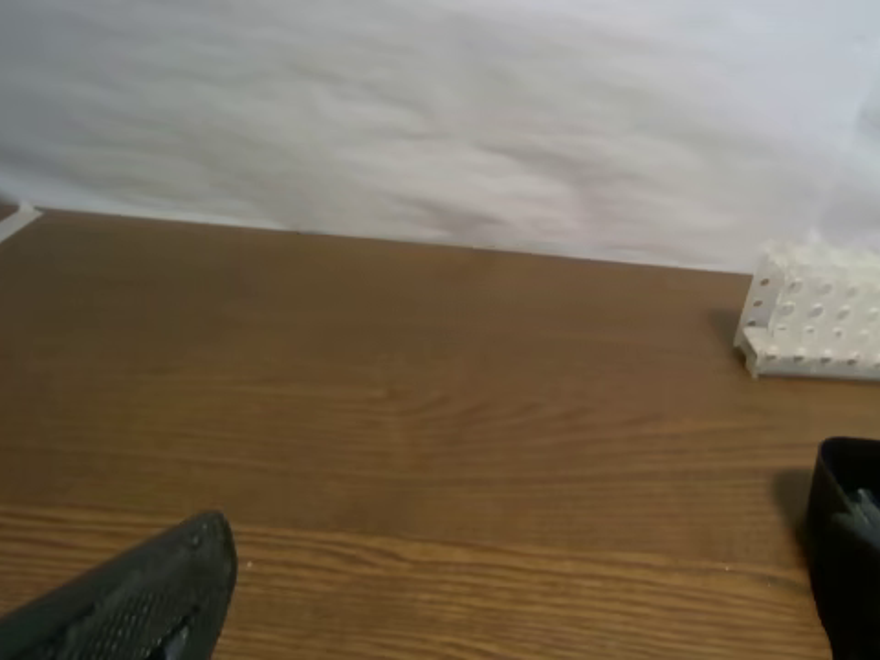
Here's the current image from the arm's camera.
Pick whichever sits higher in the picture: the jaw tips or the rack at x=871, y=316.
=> The rack at x=871, y=316 is higher in the picture.
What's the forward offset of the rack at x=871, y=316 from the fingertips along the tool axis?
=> About 352 mm along the axis.
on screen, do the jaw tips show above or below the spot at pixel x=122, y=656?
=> The jaw tips appear above the spot at pixel x=122, y=656 in the photo.
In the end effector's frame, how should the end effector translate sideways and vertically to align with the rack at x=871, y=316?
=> It's 245 mm to the right and 116 mm down.
